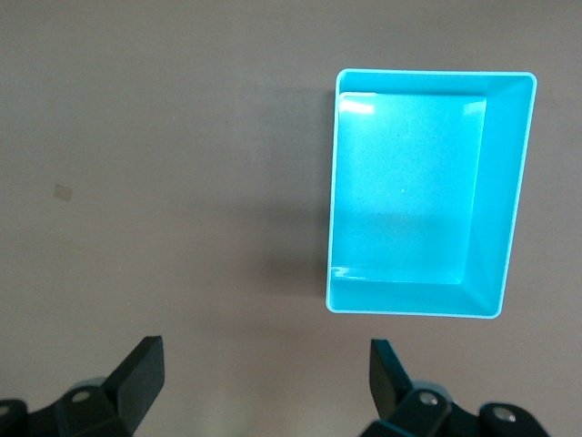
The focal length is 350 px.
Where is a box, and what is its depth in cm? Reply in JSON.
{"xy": [498, 200], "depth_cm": 47.9}
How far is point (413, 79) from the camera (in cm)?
44.8
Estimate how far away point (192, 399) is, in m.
0.637
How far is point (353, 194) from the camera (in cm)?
55.4
